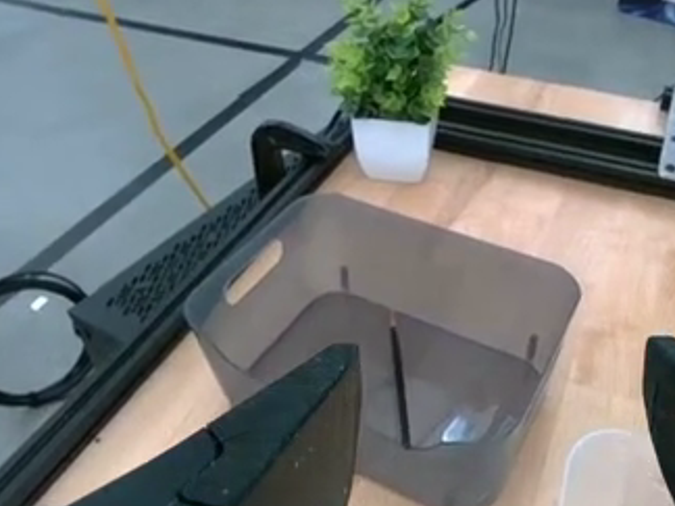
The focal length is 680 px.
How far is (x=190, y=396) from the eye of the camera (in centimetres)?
44.3

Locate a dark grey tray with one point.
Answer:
[388, 352]

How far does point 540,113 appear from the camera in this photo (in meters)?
0.675

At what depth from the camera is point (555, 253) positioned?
0.517 m

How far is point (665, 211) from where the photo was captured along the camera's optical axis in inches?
21.38

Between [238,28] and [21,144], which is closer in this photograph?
[21,144]

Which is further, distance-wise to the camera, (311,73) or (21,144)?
(311,73)

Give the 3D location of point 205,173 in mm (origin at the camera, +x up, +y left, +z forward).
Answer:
(254, 413, 2239)

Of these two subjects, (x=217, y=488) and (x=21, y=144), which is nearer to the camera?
(x=217, y=488)

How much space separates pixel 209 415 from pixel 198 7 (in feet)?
10.489

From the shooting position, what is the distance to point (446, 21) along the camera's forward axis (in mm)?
524

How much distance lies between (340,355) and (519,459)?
1.046 ft

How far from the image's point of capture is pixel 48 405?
1.552 m

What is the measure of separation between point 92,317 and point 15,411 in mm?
822

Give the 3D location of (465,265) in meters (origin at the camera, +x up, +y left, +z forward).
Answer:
(-0.008, -0.082, 0.420)

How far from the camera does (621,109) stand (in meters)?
0.667

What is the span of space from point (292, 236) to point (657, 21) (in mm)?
3033

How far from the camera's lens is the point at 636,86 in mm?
2451
